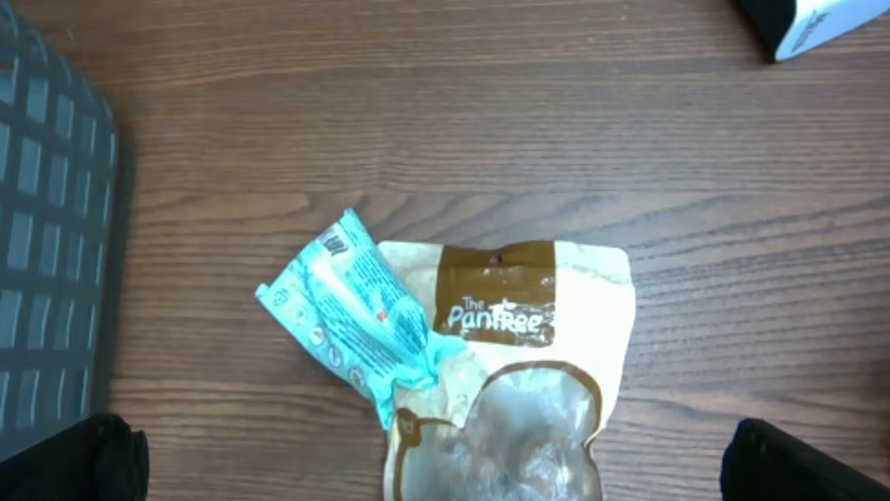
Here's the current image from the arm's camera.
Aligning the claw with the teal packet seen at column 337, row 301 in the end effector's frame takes 4.5 centimeters to the left and 10.5 centimeters down.
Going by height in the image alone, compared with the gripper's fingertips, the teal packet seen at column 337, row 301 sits higher.
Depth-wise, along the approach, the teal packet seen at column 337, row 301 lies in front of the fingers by 21.5 centimeters.
